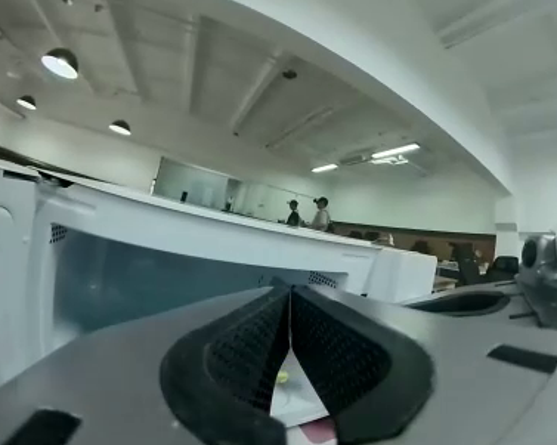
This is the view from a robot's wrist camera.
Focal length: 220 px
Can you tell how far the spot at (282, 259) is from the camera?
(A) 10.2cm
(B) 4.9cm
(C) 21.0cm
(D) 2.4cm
C
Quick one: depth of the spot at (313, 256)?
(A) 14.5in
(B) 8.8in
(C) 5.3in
B
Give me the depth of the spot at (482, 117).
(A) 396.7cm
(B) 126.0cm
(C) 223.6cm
C
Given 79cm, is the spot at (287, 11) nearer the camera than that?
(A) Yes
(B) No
B
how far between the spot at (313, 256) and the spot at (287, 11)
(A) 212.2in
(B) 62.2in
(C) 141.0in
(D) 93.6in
B
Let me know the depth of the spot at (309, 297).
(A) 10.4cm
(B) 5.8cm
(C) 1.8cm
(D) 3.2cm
A
